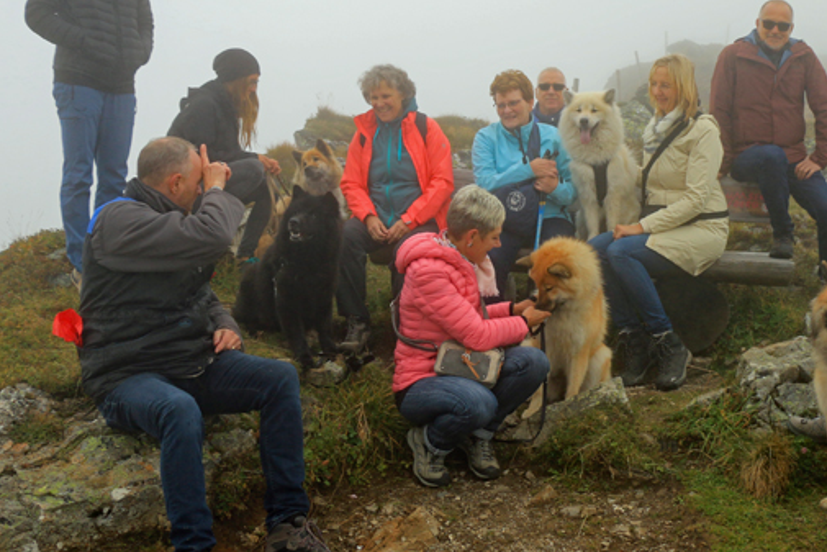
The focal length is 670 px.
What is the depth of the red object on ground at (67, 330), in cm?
305.3
